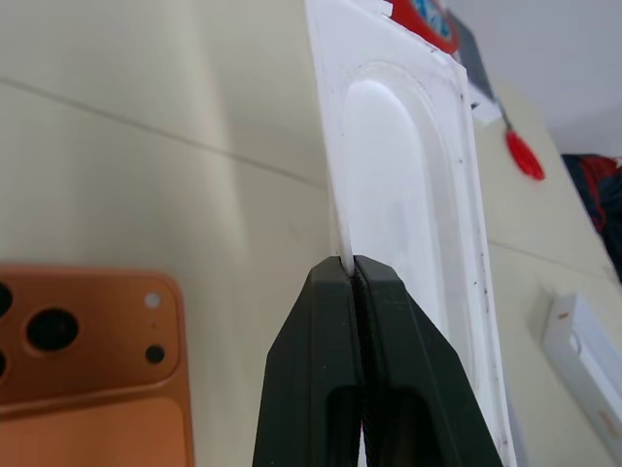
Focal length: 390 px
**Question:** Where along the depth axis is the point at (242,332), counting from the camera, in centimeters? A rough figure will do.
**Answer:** The camera is 18 cm from the point at (242,332).

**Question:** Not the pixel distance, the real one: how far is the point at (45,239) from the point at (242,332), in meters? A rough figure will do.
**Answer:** The distance is about 0.09 m.

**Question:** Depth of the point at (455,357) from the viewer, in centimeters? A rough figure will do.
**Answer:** The camera is 6 cm from the point at (455,357).

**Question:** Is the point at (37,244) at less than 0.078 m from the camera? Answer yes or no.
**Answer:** No.

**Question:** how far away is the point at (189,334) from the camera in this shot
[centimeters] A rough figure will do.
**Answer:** 16 cm from the camera.

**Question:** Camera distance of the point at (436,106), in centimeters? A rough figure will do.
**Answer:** About 16 cm.

